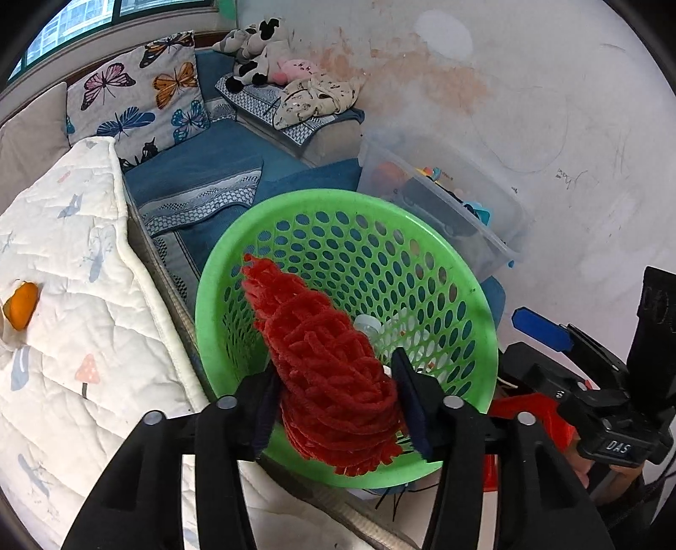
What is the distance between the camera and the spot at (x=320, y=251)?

31.1 centimeters

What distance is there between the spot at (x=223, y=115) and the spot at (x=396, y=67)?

78.0 centimeters

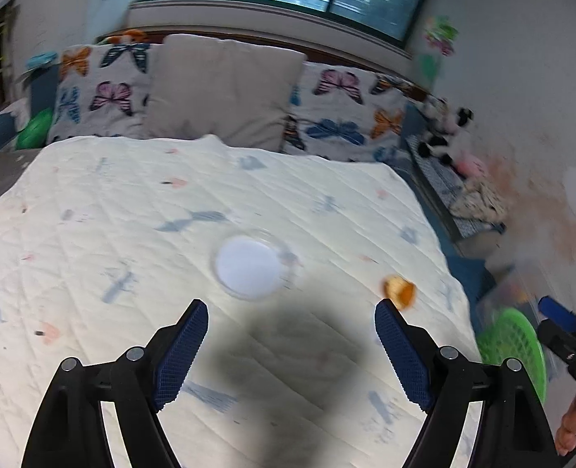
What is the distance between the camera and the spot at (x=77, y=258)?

22.5 centimeters

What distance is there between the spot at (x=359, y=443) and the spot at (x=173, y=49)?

120.3 centimeters

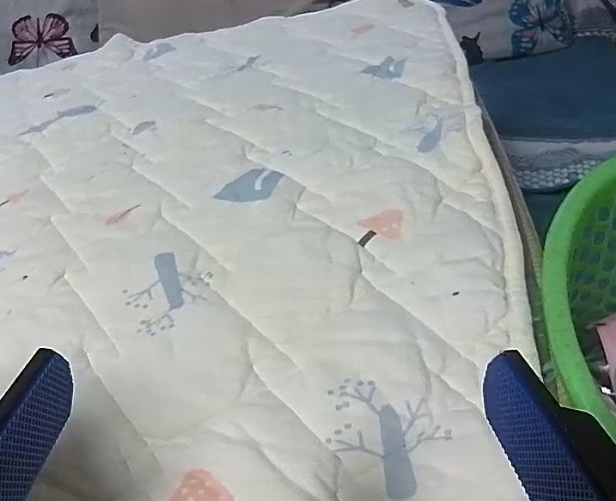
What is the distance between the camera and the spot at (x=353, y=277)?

28.6 centimeters

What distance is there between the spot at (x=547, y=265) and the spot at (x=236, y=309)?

16.7 centimeters

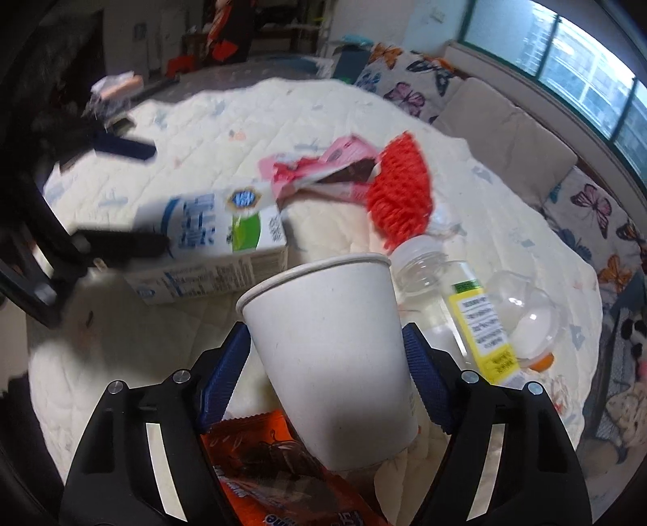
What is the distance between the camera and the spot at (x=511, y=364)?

10.0 centimeters

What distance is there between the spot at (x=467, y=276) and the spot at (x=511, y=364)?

6.0 centimeters

